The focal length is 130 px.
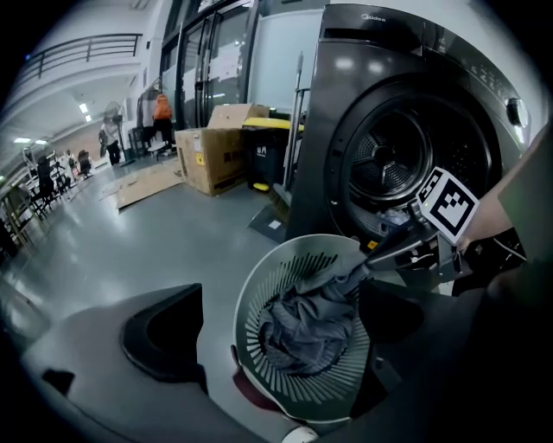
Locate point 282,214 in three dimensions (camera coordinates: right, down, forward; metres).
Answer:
(0.015, -0.037, 0.773)

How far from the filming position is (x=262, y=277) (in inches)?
10.06

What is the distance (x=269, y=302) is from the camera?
366mm

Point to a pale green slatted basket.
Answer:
(259,298)

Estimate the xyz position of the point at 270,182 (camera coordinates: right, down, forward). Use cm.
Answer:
(-7.4, -29.6, 98.9)

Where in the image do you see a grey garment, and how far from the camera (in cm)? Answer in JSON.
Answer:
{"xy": [311, 325], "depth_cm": 29.6}

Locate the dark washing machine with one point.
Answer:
[380, 78]

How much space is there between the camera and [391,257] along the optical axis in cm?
16.3

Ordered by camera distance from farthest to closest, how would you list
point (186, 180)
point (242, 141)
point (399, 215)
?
1. point (186, 180)
2. point (242, 141)
3. point (399, 215)

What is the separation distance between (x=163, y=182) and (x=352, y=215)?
1646 mm

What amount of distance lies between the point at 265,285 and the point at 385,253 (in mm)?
261

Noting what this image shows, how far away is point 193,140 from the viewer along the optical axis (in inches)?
28.13

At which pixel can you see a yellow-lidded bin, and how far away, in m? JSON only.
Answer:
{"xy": [263, 147], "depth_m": 0.832}

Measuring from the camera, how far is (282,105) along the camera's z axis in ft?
3.82

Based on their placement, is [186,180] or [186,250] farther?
[186,180]

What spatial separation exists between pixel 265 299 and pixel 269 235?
0.38m

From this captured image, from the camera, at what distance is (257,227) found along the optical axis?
733mm

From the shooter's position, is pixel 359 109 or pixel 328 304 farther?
pixel 328 304

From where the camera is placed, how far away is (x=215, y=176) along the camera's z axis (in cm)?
89.0

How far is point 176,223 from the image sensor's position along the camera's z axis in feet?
2.22

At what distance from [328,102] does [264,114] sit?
1.14 meters
